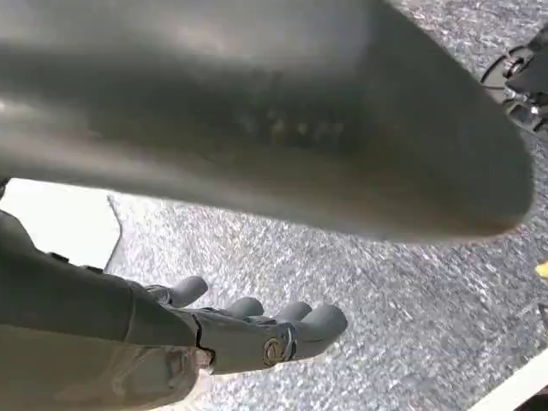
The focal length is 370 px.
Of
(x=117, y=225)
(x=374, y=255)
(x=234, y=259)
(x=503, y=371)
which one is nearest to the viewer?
(x=503, y=371)

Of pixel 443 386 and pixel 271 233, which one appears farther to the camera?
pixel 271 233

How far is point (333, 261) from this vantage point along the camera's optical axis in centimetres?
69.9

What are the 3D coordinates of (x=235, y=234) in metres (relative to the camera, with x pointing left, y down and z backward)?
(0.093, 0.069, -0.888)

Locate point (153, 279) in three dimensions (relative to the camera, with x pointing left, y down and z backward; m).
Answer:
(0.362, 0.223, -1.091)

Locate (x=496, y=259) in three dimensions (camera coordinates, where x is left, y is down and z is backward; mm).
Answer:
(-304, 74, -526)

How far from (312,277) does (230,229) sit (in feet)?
0.867

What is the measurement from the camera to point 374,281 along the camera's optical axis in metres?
0.640

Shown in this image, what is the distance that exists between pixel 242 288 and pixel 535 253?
0.553 metres

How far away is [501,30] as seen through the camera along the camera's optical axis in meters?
0.573

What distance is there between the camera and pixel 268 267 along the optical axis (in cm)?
80.4

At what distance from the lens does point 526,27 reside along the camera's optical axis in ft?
1.815

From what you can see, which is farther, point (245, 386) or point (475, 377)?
point (245, 386)

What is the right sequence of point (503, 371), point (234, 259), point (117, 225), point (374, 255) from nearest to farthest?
point (503, 371)
point (374, 255)
point (234, 259)
point (117, 225)

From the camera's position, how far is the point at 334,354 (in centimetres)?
66.5

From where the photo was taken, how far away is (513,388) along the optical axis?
485 mm

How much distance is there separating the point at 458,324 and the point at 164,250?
2.582 ft

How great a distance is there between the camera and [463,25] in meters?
0.611

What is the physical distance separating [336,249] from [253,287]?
0.226 metres

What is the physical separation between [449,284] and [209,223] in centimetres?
58.7

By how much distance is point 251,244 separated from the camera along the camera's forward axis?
84.8 centimetres

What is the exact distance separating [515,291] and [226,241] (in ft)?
1.938
